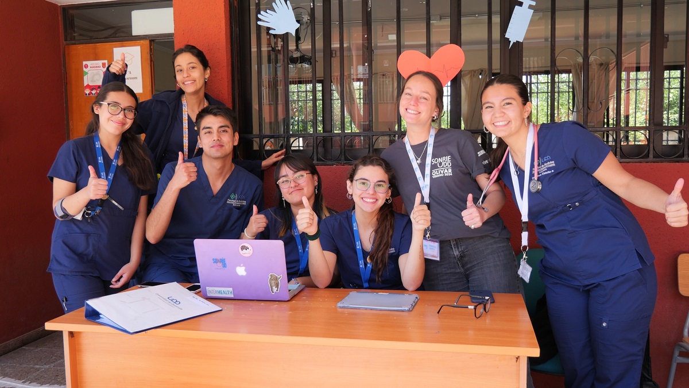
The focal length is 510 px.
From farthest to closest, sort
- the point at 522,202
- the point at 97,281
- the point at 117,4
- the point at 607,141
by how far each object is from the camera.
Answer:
1. the point at 117,4
2. the point at 607,141
3. the point at 97,281
4. the point at 522,202

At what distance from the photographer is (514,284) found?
2225 mm

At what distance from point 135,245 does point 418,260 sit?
1.50m

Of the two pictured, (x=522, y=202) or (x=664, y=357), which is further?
(x=664, y=357)

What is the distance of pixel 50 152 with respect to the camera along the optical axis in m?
4.05

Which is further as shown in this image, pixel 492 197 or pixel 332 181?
pixel 332 181

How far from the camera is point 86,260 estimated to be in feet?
7.99

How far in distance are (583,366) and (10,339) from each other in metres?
3.79

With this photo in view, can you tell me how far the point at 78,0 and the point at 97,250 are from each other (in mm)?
2596

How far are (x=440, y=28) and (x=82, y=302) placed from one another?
305 cm

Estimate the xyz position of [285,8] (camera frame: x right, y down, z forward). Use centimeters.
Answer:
(-38, -118, 323)

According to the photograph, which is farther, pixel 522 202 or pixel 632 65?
pixel 632 65

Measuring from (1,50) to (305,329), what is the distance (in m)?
3.42

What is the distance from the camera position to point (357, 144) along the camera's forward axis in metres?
3.21

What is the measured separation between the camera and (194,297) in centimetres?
195

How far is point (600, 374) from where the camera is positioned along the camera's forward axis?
2021 mm

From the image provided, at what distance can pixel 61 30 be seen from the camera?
4.14m

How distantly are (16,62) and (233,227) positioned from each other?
7.77ft

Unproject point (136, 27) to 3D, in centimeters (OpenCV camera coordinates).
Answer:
(-170, -136, 415)

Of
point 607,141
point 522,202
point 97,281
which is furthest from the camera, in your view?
point 607,141

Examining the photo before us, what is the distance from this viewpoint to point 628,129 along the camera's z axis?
2859 millimetres

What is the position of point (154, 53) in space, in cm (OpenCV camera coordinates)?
(-159, -117, 425)

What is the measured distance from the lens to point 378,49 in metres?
3.68
